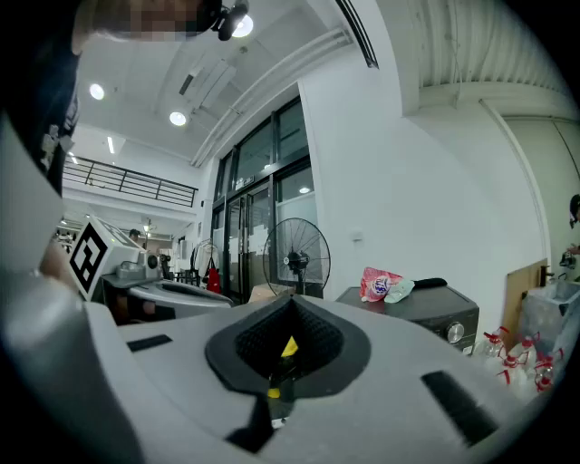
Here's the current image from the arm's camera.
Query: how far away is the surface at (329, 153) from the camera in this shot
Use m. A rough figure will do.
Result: 1.5
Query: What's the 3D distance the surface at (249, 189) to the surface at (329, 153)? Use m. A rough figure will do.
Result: 1.8
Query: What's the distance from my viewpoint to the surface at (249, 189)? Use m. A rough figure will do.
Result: 2.7
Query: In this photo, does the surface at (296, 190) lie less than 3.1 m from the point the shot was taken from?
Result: Yes
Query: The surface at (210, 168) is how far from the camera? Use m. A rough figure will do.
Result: 3.8
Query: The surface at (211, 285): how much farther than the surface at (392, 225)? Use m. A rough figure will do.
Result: 1.6
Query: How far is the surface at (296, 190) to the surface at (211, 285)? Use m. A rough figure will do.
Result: 2.6
